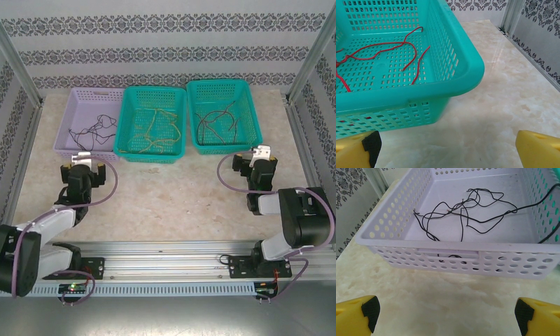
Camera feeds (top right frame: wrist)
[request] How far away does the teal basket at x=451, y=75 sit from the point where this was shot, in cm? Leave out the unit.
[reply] 15.8
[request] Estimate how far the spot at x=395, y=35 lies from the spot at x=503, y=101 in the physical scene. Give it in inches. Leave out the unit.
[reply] 11.8
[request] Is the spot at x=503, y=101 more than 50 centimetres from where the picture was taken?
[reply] No
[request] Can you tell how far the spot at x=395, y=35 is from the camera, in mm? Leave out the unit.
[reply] 351
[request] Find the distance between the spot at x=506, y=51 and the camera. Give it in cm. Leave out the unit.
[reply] 32.8
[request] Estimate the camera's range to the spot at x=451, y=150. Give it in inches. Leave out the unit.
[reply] 6.5
